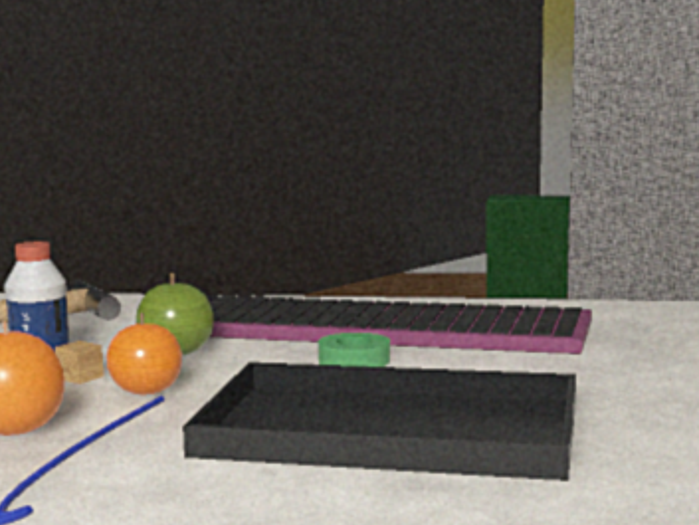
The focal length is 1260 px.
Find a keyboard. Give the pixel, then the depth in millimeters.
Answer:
(404, 323), 1210 millimeters

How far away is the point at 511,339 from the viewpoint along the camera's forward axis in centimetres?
116.5

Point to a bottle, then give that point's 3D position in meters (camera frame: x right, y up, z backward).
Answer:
[36,296], at (-0.277, -0.029, -1.097)

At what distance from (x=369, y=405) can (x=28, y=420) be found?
0.876ft

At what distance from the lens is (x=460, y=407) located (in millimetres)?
991

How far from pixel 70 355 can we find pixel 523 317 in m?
0.435

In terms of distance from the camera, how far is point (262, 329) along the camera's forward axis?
1.223 m

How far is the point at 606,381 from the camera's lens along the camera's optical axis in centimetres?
106.8

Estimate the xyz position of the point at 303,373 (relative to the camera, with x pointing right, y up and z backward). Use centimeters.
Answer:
(-3.7, -9.2, -104.1)

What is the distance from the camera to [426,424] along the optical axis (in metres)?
0.948

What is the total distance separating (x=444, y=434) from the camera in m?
0.924

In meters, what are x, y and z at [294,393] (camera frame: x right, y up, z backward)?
(-0.045, -0.108, -1.035)

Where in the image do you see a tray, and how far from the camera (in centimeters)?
(391, 411), 98.3 centimeters

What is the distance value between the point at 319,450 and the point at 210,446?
79mm

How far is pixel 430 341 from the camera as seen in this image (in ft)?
3.885

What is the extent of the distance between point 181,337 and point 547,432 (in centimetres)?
37.0

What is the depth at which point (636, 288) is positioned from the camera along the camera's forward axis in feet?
8.065

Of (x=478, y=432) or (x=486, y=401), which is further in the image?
(x=486, y=401)
